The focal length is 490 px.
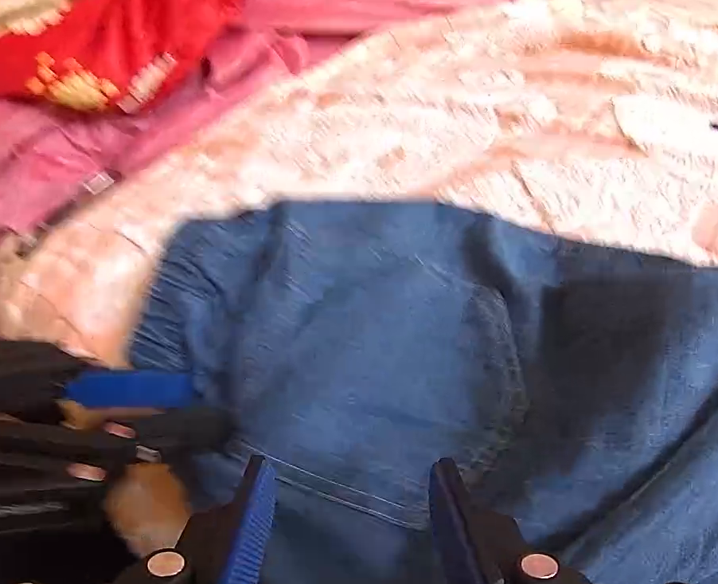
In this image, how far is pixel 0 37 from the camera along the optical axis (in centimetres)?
47.3

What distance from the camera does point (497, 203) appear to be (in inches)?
10.84

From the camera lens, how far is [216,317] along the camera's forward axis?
0.206 metres

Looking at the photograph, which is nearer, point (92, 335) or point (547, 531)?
point (547, 531)

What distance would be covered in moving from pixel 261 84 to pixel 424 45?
0.212 meters

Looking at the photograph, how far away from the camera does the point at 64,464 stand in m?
0.120

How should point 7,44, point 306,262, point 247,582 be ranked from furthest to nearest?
point 7,44, point 306,262, point 247,582

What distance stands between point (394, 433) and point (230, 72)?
0.519 meters

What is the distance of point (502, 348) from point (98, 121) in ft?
1.919

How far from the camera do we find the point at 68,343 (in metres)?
0.304

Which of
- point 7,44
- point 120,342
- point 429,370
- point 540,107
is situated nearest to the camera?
point 429,370

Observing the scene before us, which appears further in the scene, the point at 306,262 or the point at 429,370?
the point at 306,262

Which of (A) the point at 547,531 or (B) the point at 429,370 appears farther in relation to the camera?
(B) the point at 429,370

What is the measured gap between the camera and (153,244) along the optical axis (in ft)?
1.142

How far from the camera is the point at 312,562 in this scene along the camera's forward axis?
5.62 inches

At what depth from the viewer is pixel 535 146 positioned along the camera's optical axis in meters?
0.312

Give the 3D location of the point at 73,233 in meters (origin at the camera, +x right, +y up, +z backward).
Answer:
(-0.265, 0.061, -0.400)

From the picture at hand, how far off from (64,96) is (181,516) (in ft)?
1.721

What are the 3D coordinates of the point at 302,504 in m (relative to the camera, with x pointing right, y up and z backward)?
(-0.019, -0.073, -0.156)

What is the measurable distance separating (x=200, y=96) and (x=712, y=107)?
54.2 centimetres

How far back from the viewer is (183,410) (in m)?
0.171

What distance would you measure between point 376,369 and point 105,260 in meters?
0.269

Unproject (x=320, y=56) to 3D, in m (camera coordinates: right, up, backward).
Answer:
(-0.050, 0.319, -0.607)
